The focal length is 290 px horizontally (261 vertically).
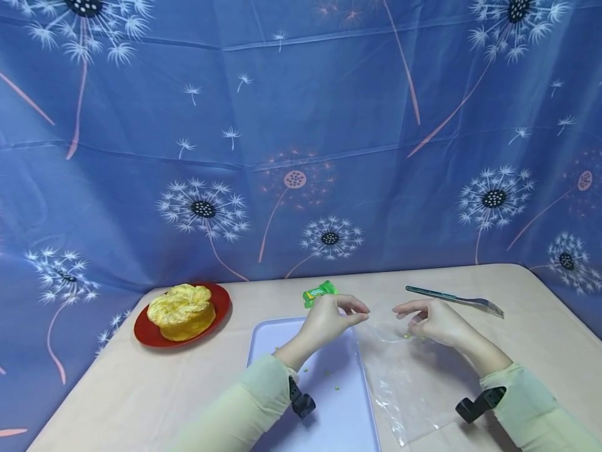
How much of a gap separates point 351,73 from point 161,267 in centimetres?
62.8

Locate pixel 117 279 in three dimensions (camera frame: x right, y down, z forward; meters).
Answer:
(-0.427, 0.140, 0.732)

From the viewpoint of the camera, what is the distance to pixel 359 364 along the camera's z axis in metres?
0.535

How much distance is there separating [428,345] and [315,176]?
0.433 metres

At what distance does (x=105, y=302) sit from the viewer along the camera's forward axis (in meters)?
0.694

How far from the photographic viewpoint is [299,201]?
0.591 meters

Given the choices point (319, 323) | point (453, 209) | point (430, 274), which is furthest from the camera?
point (430, 274)

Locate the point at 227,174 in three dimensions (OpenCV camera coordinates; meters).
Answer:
(-0.134, -0.106, 0.555)

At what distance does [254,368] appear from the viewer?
0.411m

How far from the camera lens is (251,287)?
31.07 inches

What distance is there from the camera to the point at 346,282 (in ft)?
2.436

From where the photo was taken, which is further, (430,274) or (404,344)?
(430,274)

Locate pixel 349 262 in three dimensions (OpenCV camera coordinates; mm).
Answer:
(122, 101, 722)

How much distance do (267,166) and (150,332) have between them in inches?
18.50

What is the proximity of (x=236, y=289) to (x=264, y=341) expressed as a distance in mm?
234

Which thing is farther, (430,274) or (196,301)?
(430,274)

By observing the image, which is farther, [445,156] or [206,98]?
[445,156]

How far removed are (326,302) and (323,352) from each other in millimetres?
168

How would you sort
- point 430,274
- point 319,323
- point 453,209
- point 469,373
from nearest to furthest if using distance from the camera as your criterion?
point 319,323
point 469,373
point 453,209
point 430,274

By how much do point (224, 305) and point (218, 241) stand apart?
174 millimetres

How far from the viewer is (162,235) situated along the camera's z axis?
2.198 feet

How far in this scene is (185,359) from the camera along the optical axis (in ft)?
2.030

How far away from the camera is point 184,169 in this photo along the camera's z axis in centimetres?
55.8
